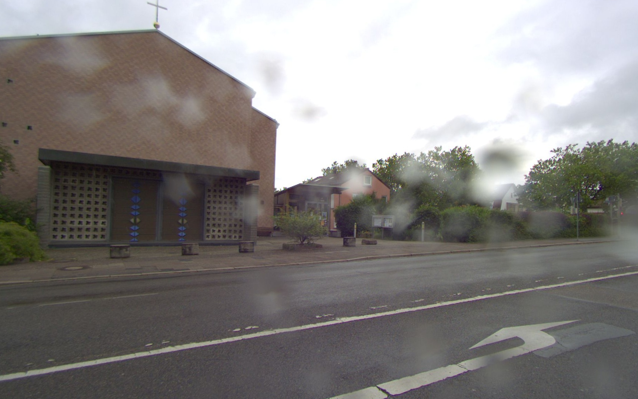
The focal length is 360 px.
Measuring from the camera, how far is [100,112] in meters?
20.7

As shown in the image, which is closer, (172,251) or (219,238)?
(172,251)

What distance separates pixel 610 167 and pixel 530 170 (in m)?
10.00

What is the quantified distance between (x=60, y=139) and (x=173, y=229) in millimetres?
7622

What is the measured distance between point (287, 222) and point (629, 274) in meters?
11.5

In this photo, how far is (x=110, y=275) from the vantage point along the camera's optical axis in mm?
9216

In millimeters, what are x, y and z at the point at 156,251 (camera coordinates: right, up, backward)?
(-6264, -1930, -14199)

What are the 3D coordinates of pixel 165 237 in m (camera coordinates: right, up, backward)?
(-7.91, -1.90, -18.98)

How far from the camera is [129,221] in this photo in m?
18.1

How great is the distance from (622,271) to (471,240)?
12.0m

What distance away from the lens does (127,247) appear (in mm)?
15341

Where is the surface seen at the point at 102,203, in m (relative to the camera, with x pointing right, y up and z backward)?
(-10.19, -0.19, -17.48)

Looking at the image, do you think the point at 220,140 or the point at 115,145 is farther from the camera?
the point at 220,140

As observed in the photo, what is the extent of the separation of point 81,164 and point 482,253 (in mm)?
17948

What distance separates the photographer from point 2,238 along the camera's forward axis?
10729 mm

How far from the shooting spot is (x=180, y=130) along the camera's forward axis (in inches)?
900

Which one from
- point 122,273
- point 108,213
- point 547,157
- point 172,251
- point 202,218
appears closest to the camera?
point 122,273

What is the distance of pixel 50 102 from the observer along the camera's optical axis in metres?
19.5

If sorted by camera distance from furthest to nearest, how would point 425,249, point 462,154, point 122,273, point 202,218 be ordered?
point 462,154 > point 202,218 > point 425,249 > point 122,273

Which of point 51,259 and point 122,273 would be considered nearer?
point 122,273

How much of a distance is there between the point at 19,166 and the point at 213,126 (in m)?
10.2

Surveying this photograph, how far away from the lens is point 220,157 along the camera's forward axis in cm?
2411

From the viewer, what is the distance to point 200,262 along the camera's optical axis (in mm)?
11490
